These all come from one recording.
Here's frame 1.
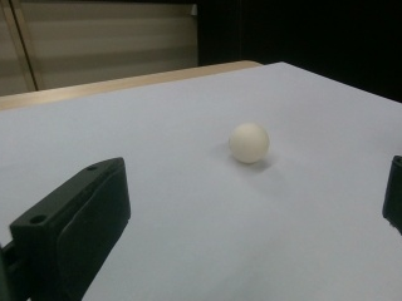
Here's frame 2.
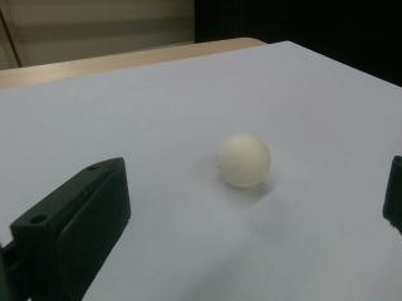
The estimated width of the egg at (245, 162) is 0.04 m.
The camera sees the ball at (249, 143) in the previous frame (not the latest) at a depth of 0.26 m.
